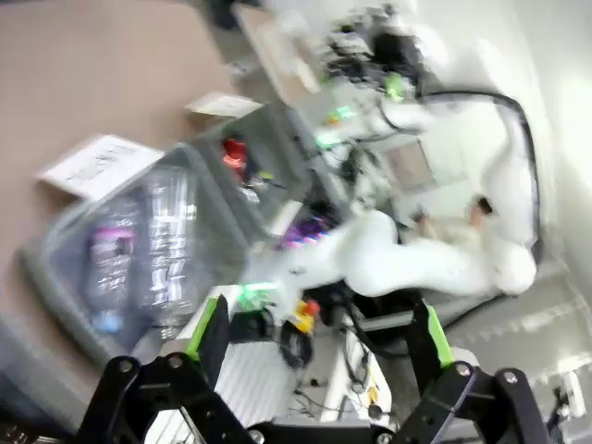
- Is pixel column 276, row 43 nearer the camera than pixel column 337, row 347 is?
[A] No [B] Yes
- A
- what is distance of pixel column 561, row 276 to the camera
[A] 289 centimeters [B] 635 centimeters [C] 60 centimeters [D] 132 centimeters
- A
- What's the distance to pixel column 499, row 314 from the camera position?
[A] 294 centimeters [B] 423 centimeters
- A
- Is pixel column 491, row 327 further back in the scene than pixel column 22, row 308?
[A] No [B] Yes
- B
